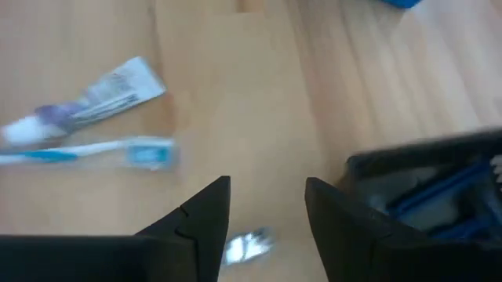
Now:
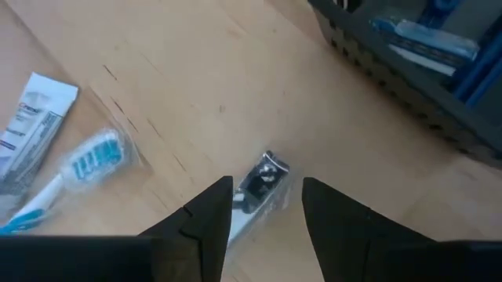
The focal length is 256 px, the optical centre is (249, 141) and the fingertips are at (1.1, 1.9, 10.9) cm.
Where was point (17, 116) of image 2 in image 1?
[109, 81]
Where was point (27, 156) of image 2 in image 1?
[98, 113]
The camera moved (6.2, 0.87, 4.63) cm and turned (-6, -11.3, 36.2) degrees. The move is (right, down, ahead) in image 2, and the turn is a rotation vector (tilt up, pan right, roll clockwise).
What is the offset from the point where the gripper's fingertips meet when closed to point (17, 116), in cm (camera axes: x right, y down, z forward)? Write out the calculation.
In image 1: (109, 81)
Lens distortion: small
Without the rotation = (109, 81) rotated by (6, 11.3, -36.2) degrees = (150, 134)
Parallax in x = 150 - 17 = 133 px
Pixels from centre = 150 - 249 = -99 px
Depth = (focal length · move right - pixels from centre · move ahead) / parallax = (256 · 6.2 - (-99) · 4.63) / 133 = (1587.2 - (-458.37)) / 133 = 2045.57 / 133 = 15.4 cm
Right of the camera = (x - centre x) · depth / focal length = (17 - 249) · 15.4 / 256 = -14.0 cm
Down from the camera = (y - centre y) · depth / focal length = (116 - 141) · 15.4 / 256 = -1.5 cm
From the fingertips = (right, down, depth) - fingertips = (-14.0, -1.5, 15.4) - (1.1, 1.9, 10.9) = (-15.1, -3.4, 4.5) cm
Between the fingers? no
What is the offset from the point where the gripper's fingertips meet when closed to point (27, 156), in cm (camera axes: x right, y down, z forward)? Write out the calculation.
In image 1: (98, 113)
Lens distortion: small
Without the rotation = (98, 113) rotated by (6, 11.3, -36.2) degrees = (161, 163)
Parallax in x = 161 - 27 = 134 px
Pixels from centre = 161 - 249 = -88 px
Depth = (focal length · move right - pixels from centre · move ahead) / parallax = (256 · 6.2 - (-88) · 4.63) / 134 = (1587.2 - (-407.44)) / 134 = 1994.64 / 134 = 14.9 cm
Right of the camera ≈ -13.1 cm
Down from the camera ≈ 0.9 cm
From the fingertips = (right, down, depth) - fingertips = (-13.1, 0.9, 14.9) - (1.1, 1.9, 10.9) = (-14.2, -1.0, 4.0) cm
Between the fingers? no
